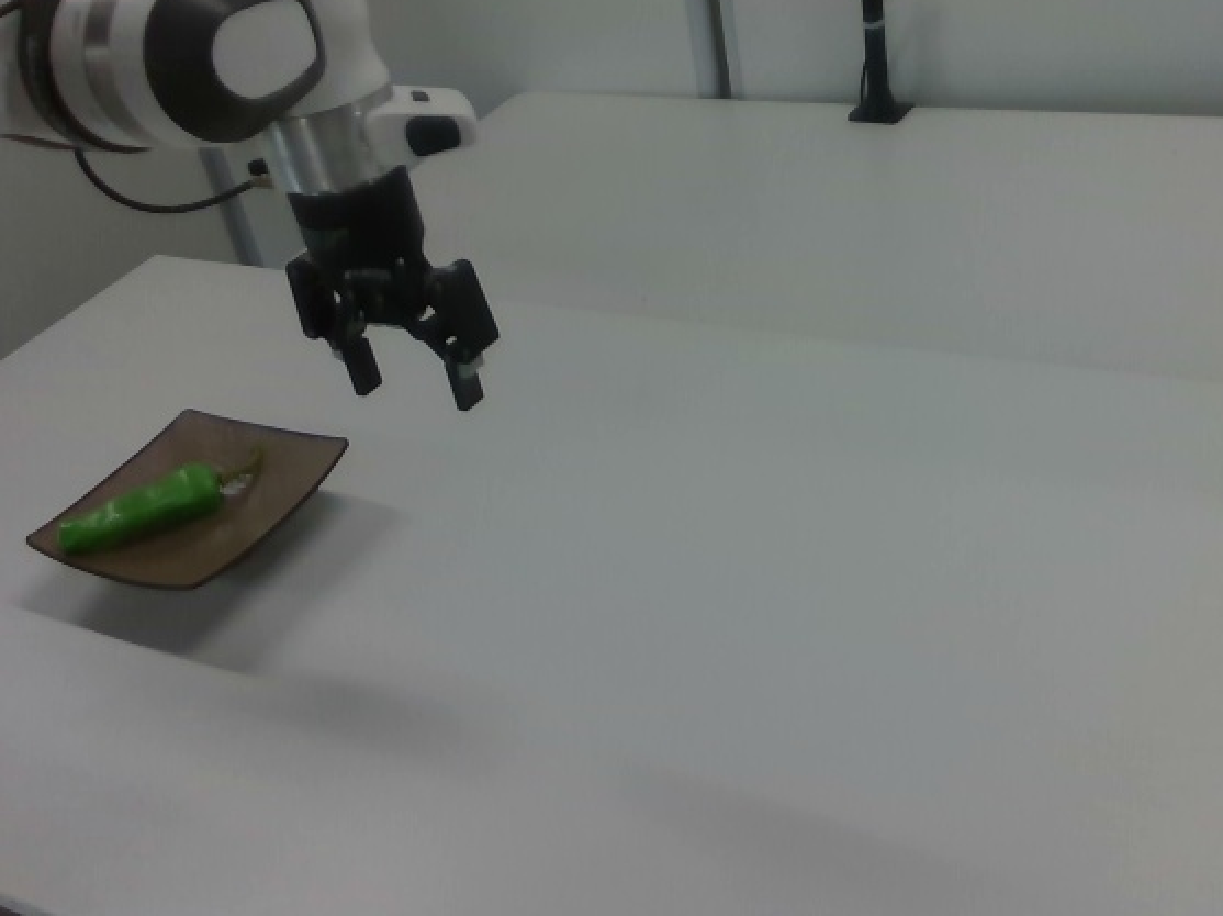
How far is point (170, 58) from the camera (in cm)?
67.4
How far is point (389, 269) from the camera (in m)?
0.852
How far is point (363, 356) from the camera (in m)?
0.934
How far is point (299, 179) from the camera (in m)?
0.800
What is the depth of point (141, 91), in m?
0.682
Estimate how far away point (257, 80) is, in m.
0.706
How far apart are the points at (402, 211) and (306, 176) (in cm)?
6.6
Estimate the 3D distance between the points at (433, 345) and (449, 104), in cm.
15.6
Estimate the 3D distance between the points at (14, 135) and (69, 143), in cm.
2.8
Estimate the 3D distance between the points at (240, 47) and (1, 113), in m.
0.142
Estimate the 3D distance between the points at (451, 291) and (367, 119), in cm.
11.6
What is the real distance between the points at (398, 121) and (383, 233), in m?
0.072
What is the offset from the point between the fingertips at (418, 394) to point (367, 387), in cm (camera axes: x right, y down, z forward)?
-3.9, -0.5, 1.8
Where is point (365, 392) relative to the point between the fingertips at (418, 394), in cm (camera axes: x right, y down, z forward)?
-4.1, -0.1, 1.6
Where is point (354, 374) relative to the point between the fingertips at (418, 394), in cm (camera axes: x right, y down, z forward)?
-4.5, -1.4, 0.5
